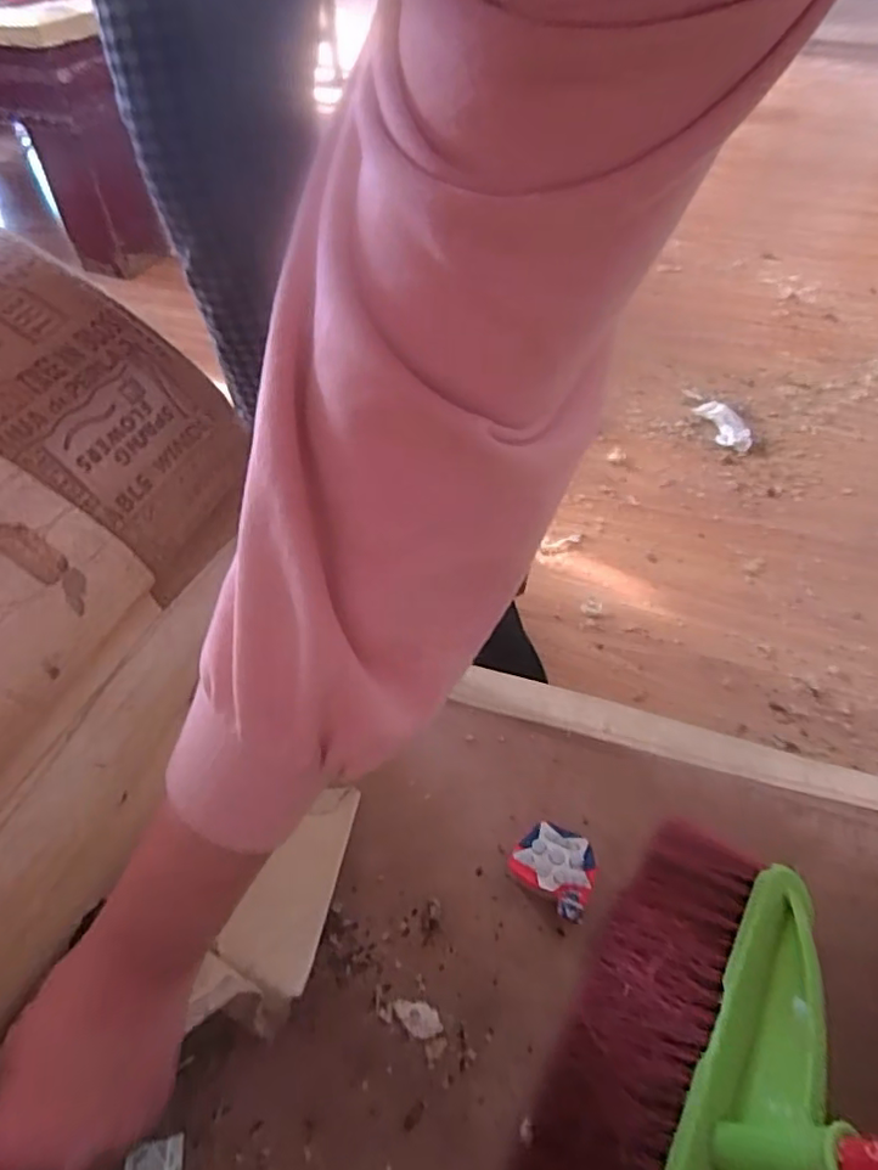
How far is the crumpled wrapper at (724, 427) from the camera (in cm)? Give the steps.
Edges: (705, 402), (746, 453)
True size ≈ 10.7 cm
Size in pixels = √((746 - 705)² + (453 - 402)²) = 65 px
Focal length ≈ 690 px
Depth = focal length × true size / size in pixels = 690 × 10.7 / 65 = 113.6 cm
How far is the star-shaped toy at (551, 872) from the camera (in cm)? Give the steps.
Edges: (519, 841), (589, 900)
True size ≈ 6.8 cm
Size in pixels = √((589 - 519)² + (900 - 841)²) = 92 px
Depth = focal length × true size / size in pixels = 690 × 6.8 / 92 = 51.0 cm
